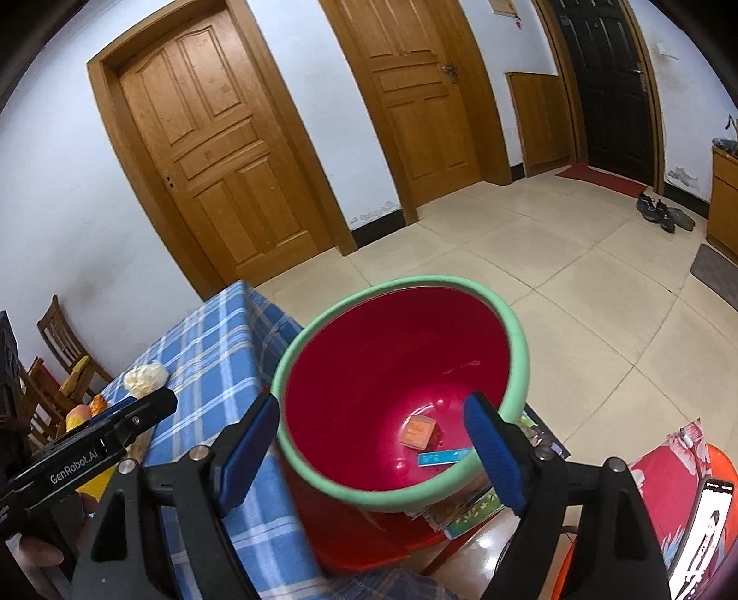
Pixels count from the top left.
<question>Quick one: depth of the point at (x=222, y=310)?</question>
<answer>15.8 inches.</answer>
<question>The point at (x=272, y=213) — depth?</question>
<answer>62.9 inches.</answer>
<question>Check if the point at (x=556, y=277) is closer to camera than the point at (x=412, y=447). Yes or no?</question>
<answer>No.</answer>
